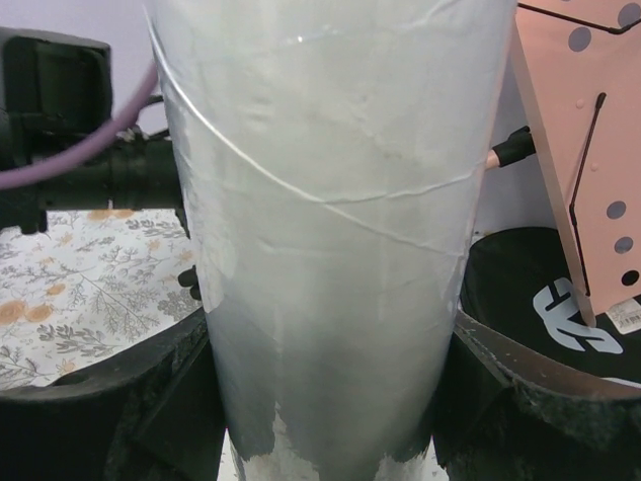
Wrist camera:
The direct distance between the surface at column 513, row 186 and the surface at column 541, row 203 works out to 44 mm.
Going straight from the surface at column 32, row 77 to the surface at column 345, row 139 covers 287 mm.
The straight-line distance between the surface at column 346, row 115 and the surface at column 602, row 304 is 508 mm.
In camera coordinates, the surface at column 346, row 115 has a depth of 64 mm.
Relative to the camera, the surface at column 345, row 139 sits at a depth of 65 mm.
As for the surface at column 32, row 77 and the surface at column 602, row 304, the farther away is the surface at column 602, row 304.
Measured from the camera, the surface at column 541, row 203 is 573 mm away.
Along the camera's viewing axis, the surface at column 245, row 140 is 67 mm out.
